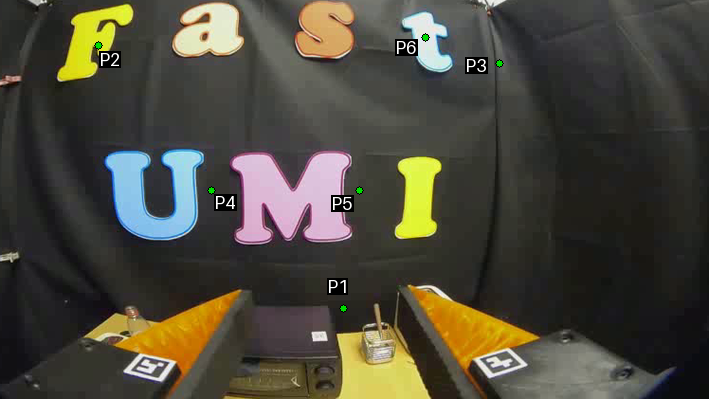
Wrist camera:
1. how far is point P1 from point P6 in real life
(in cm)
Best guess: 109.0 centimetres.
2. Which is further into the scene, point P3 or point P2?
I think point P3.
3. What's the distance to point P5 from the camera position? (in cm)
Its depth is about 90.9 centimetres.
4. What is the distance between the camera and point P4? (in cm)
Somewhere near 79.8 centimetres.
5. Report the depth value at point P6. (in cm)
I'd say 89.7 centimetres.
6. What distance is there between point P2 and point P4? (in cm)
Estimated: 71.2 centimetres.
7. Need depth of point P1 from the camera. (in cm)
95.8 centimetres.
